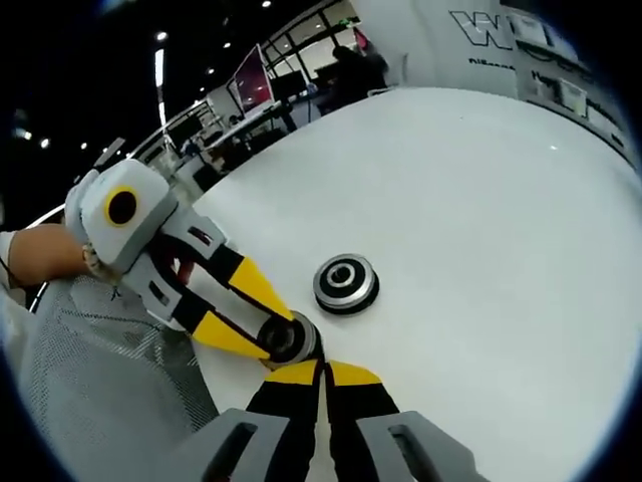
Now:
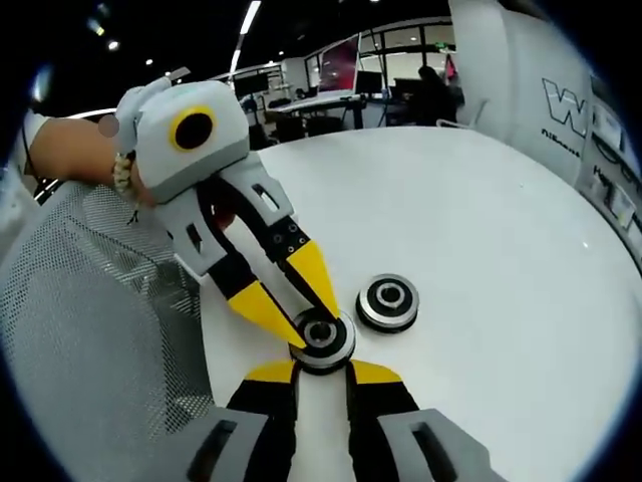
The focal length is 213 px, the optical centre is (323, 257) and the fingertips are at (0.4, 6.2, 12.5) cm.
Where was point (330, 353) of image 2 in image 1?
[293, 355]
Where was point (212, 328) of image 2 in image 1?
[206, 367]
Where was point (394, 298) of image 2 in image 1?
[346, 277]
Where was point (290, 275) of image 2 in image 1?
[241, 295]
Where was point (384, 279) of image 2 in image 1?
[332, 263]
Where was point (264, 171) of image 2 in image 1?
[194, 213]
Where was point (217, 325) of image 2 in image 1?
[210, 363]
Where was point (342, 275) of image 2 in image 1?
[298, 274]
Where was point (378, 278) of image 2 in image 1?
[327, 265]
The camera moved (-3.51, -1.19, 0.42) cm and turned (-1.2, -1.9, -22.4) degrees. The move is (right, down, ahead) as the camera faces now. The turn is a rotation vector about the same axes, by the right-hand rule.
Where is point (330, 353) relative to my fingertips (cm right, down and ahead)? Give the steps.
In image 1: (293, 355)
Lens distortion: too large to triangulate
Depth by eye ≈ 11.5 cm
Right of the camera ≈ 0.4 cm
Down from the camera ≈ 5.6 cm
From the fingertips = (right, down, depth) − fingertips = (0.4, 5.6, 11.5) − (0.4, 6.2, 12.5) = (0.0, -0.6, -1.0) cm
Between the fingers? yes
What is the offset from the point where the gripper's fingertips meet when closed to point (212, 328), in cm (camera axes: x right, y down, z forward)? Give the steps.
In image 1: (206, 367)
Lens distortion: too large to triangulate
Depth by eye ≈ 14.9 cm
Right of the camera ≈ -9.0 cm
Down from the camera ≈ 5.8 cm
From the fingertips = (right, down, depth) − fingertips = (-9.0, 5.8, 14.9) − (0.4, 6.2, 12.5) = (-9.4, -0.4, 2.4) cm
Between the fingers? no
